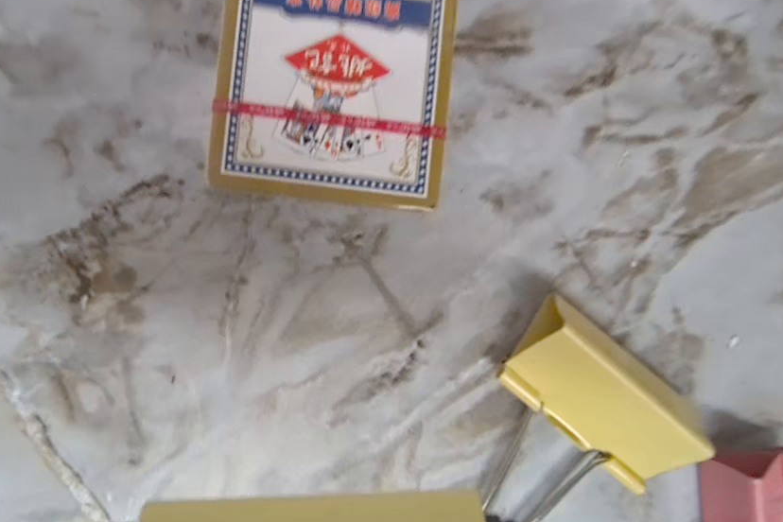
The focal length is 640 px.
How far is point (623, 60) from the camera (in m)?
0.181
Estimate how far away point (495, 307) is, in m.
0.178
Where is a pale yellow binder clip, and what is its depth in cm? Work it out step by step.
Location: (572, 374)
Endpoints: (559, 297), (614, 477)
Span in pixels = √((614 - 559)² + (477 - 297)²) = 188 px
True span ≈ 5.0 cm
Depth = focal length · true span / span in pixels = 640 · 5.0 / 188 = 17.0 cm
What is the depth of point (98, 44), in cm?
17.1
